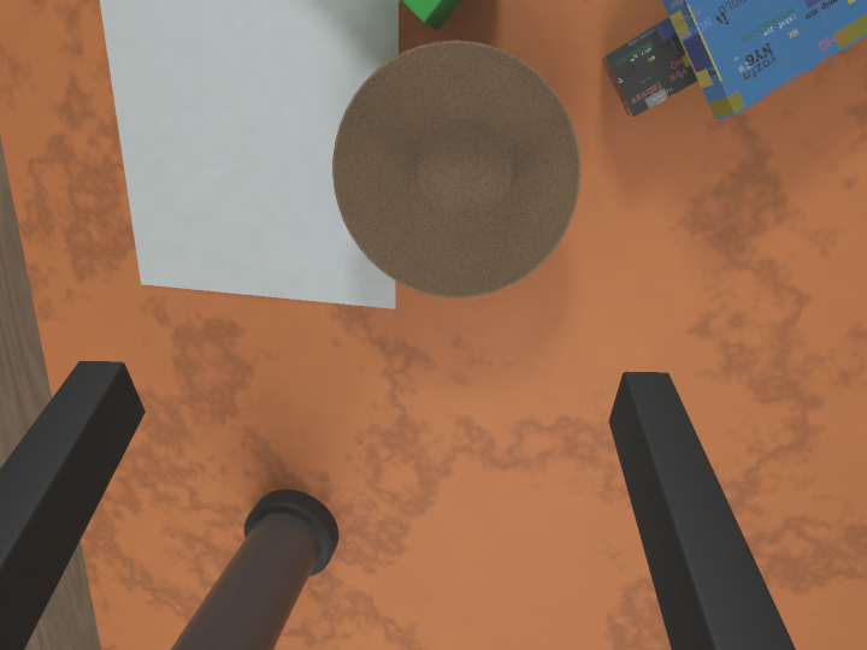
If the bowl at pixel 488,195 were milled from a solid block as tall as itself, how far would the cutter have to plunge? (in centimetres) 5.4
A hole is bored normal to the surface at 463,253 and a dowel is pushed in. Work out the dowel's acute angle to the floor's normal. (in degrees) 50
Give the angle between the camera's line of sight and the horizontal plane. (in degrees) 67
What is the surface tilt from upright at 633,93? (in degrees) 90
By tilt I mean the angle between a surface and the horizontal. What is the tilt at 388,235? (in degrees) 51
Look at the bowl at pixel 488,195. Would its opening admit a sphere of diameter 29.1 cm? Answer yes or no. No
